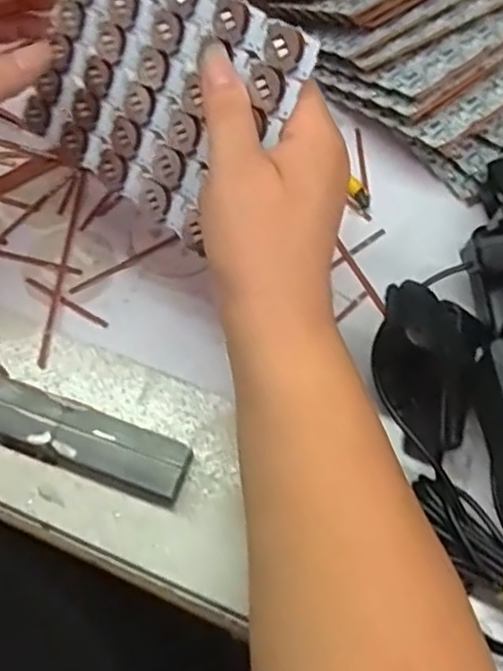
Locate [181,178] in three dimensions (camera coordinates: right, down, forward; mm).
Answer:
(-33, -73, 311)

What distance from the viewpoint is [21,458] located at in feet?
1.19

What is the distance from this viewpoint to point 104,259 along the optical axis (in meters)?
0.41

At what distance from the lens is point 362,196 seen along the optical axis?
42.1cm

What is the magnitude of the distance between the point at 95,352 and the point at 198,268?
0.256 feet

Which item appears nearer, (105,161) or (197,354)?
(105,161)

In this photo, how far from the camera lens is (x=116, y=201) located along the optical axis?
42.6 cm

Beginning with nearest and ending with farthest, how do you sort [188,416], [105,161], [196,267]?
[105,161], [188,416], [196,267]

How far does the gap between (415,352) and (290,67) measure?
0.14 m

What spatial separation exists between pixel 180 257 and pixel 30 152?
0.438ft

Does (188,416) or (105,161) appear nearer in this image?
(105,161)

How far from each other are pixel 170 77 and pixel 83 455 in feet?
0.61

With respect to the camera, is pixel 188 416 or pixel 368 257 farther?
pixel 368 257

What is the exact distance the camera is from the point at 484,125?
42.3 centimetres

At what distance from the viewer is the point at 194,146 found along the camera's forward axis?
30.4cm

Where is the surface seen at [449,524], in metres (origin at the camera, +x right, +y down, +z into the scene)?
(0.091, 0.084, 0.329)

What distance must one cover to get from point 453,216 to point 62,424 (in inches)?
10.31

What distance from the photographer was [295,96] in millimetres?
274

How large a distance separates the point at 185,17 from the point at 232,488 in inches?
8.95

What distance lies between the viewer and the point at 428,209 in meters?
0.43

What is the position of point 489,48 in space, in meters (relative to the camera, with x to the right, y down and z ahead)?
(0.144, -0.173, 0.391)

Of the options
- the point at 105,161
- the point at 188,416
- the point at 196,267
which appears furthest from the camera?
the point at 196,267

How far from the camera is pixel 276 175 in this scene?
26.0cm
